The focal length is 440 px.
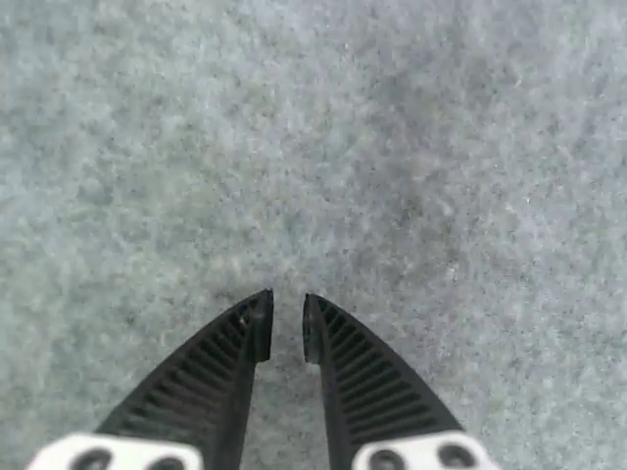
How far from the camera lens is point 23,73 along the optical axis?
119 millimetres

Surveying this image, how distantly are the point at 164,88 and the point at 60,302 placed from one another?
6.6 cm

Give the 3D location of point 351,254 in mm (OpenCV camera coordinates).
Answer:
(9, 6, 140)

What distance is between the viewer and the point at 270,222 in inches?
5.26

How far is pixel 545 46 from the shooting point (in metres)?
0.159

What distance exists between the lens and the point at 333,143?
139 mm

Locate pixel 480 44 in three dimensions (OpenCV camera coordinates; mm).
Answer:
(55, -66, 153)

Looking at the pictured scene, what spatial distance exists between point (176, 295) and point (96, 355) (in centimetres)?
2.6

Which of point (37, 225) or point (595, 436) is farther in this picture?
point (595, 436)

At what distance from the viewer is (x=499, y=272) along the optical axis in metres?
0.153

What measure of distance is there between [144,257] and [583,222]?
5.93 inches

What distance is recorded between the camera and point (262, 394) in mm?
131

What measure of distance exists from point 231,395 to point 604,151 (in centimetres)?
15.8

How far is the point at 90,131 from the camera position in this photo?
12.2 cm

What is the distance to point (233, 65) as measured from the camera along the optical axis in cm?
13.2

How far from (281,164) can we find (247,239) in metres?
0.025

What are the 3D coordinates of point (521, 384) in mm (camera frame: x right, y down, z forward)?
(70, 52, 155)

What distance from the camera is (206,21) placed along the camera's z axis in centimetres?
13.1

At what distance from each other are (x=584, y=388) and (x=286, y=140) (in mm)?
139
